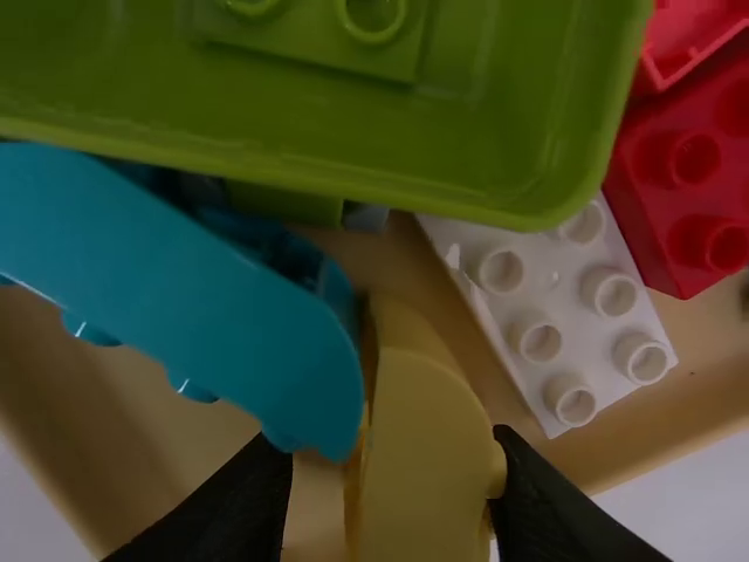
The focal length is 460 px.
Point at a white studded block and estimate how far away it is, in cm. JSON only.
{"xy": [556, 309], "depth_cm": 8.8}
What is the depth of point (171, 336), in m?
0.062
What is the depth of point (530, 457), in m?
0.076
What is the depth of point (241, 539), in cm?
6.6
